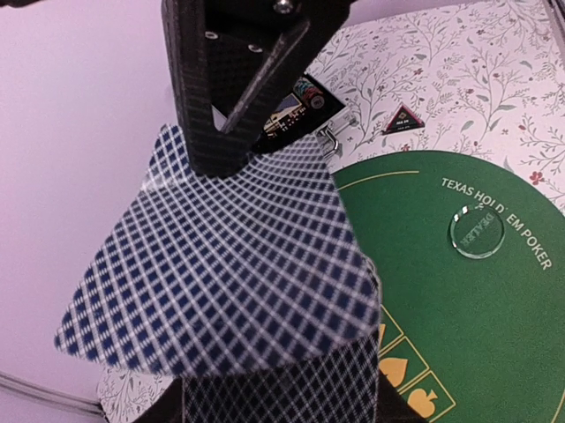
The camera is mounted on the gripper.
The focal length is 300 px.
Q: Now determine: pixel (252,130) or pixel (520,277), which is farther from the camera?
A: Pixel (520,277).
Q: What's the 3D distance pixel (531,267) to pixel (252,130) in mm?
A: Around 287 mm.
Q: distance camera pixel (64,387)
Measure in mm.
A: Around 472 mm.
